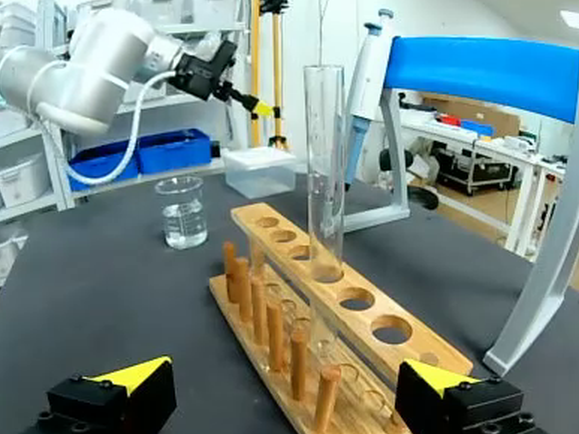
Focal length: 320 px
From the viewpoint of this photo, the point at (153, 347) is 0.24 m away.
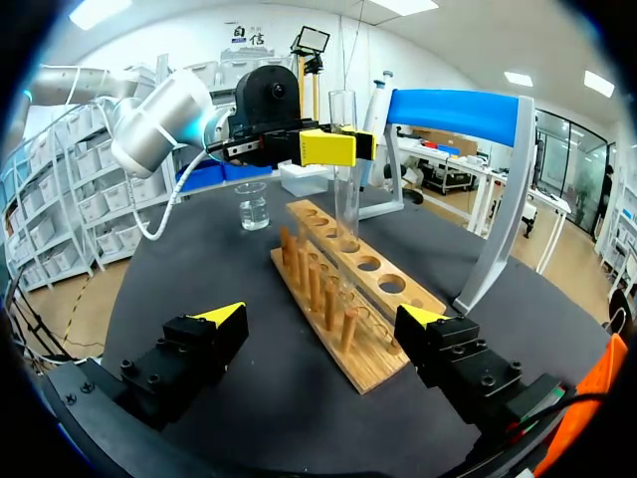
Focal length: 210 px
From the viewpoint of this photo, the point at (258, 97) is 0.17 m away.
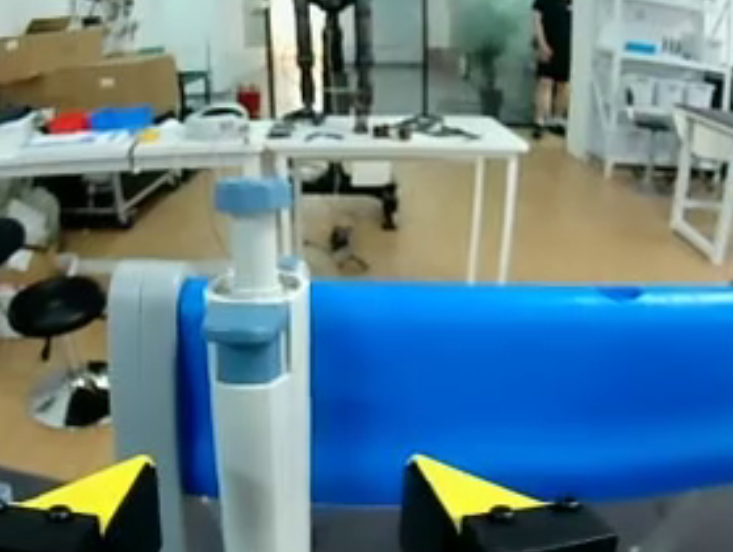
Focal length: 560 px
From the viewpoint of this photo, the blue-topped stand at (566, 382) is 0.16 m away.
